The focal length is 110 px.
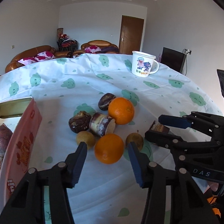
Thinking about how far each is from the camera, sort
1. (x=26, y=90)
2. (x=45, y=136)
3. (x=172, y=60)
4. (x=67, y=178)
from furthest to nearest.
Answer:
(x=172, y=60) > (x=26, y=90) > (x=45, y=136) > (x=67, y=178)

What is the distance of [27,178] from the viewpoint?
4.5cm

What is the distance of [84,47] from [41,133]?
403.7cm

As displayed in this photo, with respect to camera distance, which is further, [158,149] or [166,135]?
[158,149]

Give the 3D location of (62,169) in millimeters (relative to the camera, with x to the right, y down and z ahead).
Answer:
(-37, 42, 64)

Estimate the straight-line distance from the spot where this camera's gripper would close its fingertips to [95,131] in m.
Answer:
0.029

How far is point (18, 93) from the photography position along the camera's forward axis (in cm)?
23.9

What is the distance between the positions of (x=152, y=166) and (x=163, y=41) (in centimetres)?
305.2

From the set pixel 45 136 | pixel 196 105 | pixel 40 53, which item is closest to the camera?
pixel 45 136

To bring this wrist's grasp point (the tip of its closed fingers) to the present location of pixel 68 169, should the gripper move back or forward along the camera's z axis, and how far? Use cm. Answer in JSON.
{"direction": "back", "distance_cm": 6.2}

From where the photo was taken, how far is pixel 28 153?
0.357 feet

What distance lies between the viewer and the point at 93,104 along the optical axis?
223 mm

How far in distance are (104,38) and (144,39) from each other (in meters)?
1.595

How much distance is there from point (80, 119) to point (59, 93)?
0.147 m

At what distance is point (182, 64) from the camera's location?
1193 mm

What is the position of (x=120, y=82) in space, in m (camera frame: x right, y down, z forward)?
(0.028, -0.092, 0.325)

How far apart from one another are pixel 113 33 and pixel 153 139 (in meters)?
4.474

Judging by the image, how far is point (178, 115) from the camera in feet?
0.758

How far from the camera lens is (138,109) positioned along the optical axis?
22.1 centimetres

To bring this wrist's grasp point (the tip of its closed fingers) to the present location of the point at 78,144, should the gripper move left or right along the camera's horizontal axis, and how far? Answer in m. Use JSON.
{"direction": "left", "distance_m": 0.040}

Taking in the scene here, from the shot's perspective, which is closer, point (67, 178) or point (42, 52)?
point (67, 178)

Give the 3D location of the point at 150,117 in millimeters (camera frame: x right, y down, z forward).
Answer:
(81, 11, 208)

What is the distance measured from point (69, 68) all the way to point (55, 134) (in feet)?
0.923

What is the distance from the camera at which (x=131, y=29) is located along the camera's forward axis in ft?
10.509

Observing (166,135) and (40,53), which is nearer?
(166,135)

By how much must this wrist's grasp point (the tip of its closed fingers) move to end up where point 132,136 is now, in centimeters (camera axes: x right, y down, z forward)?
(3.4, -0.9, 1.1)

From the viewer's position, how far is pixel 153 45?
8.906ft
